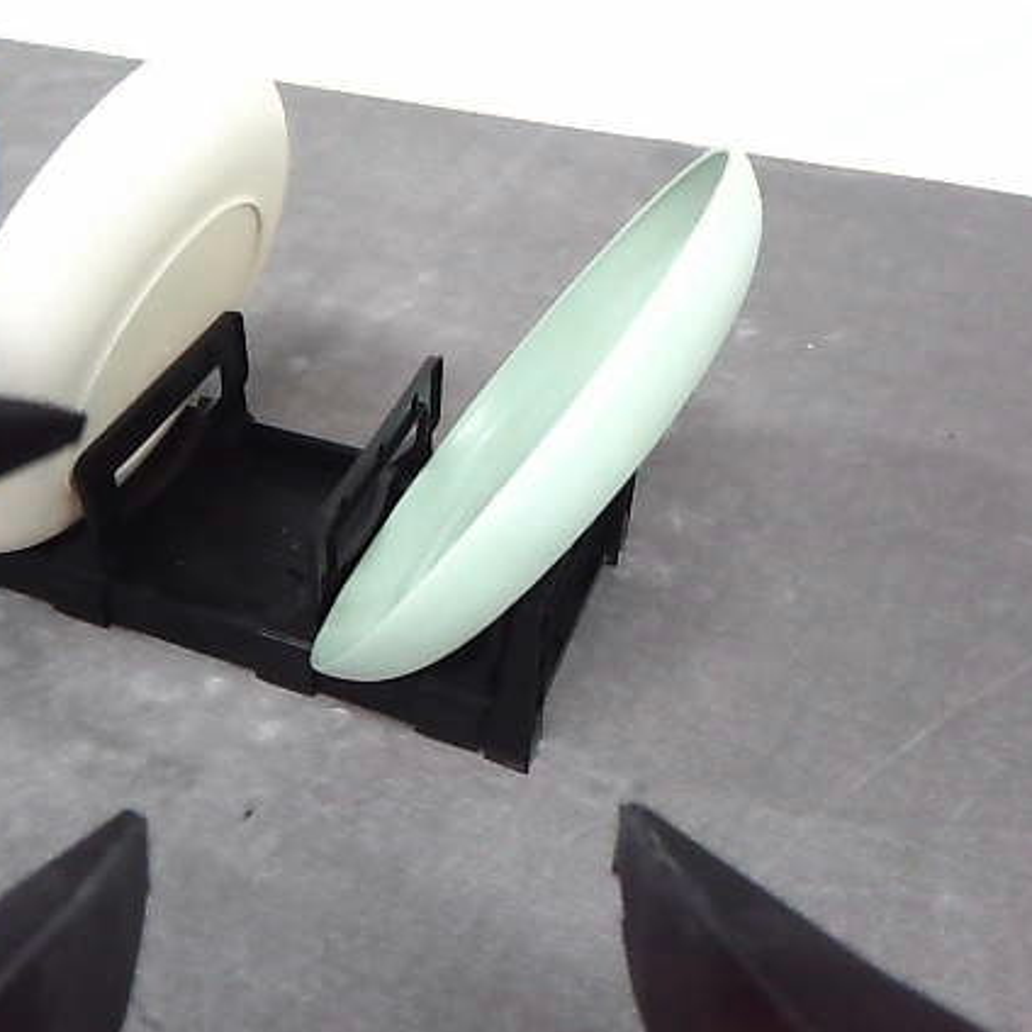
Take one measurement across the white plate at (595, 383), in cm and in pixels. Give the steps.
Actual size ≈ 16.4 cm
Edges: (352, 677), (757, 191)
Apparent size = √((757 - 352)² + (677 - 191)²) = 633 px
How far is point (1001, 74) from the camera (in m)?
0.589
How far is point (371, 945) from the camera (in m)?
0.325
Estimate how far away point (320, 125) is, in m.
0.715
